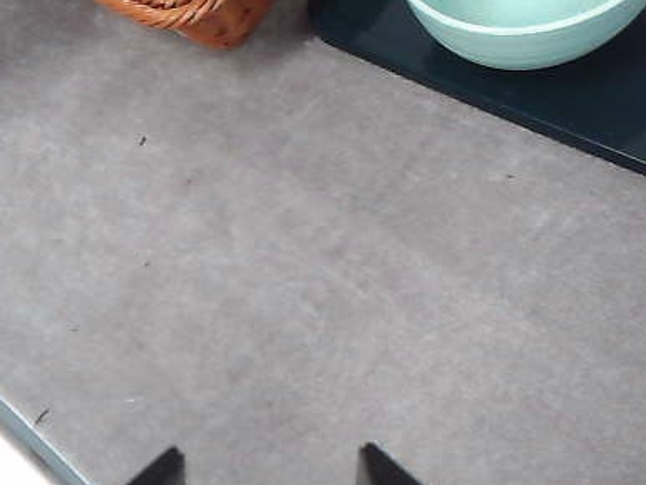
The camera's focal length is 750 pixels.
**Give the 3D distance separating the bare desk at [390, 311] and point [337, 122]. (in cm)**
11 centimetres.

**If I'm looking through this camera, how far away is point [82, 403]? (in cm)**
36 centimetres.

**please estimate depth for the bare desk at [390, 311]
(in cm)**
34 centimetres.

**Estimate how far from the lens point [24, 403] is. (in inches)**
14 inches.

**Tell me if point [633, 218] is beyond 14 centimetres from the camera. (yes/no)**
Yes.

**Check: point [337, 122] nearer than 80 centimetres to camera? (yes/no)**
Yes.

